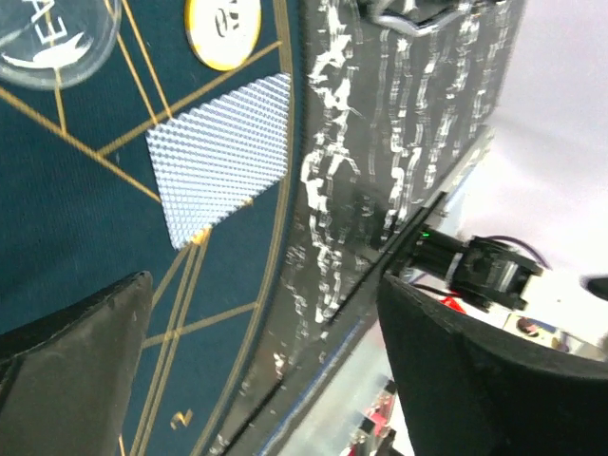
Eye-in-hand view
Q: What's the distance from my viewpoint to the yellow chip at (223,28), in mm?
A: 168
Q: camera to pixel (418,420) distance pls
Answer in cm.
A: 11.0
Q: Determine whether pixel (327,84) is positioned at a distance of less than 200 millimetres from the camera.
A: No
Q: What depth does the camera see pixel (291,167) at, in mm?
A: 255
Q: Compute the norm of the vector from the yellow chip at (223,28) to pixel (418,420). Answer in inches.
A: 6.2
